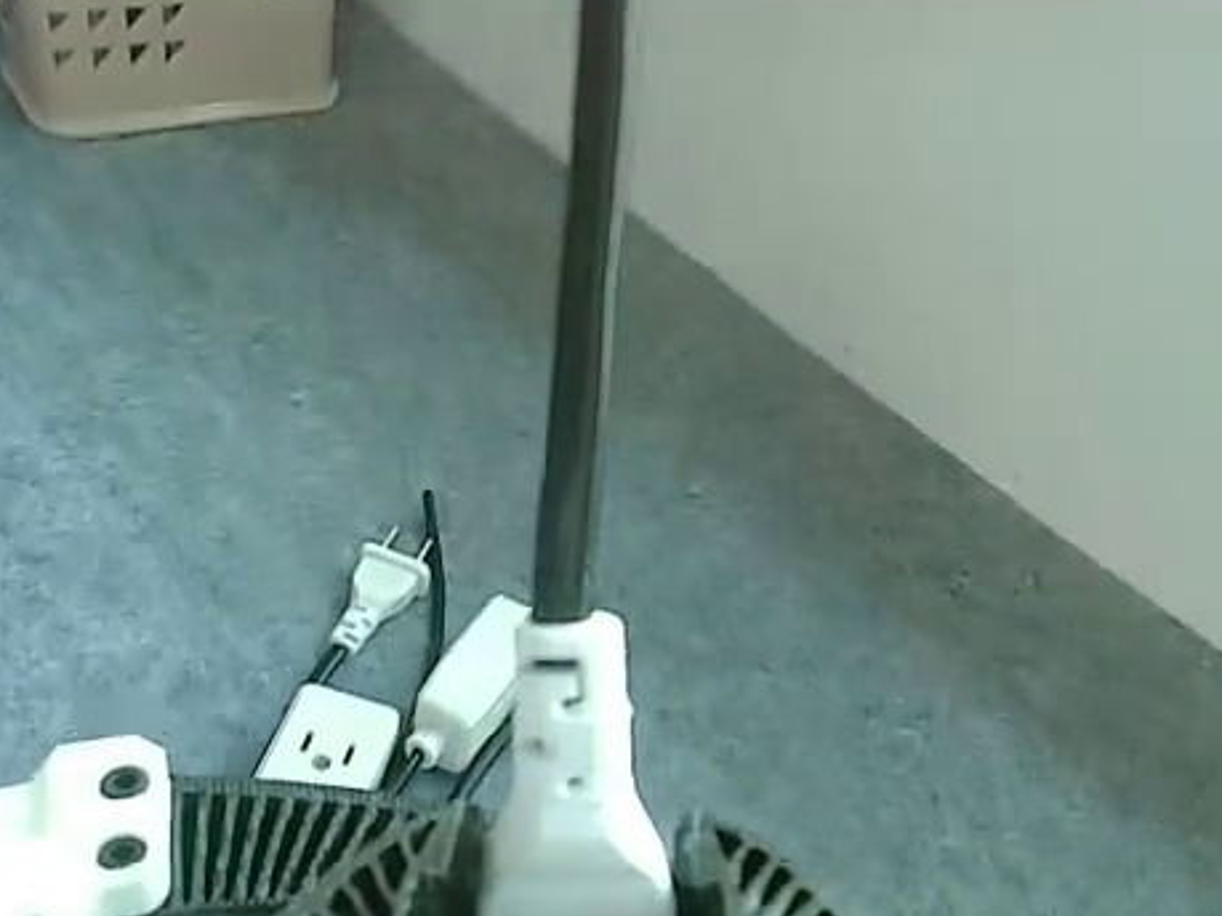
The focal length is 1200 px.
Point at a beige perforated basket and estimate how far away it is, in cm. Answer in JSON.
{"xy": [166, 33], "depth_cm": 52.2}
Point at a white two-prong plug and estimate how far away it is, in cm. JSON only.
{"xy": [568, 850], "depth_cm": 11.9}
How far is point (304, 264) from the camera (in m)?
0.501
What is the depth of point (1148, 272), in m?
0.429
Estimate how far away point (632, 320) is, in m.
0.527
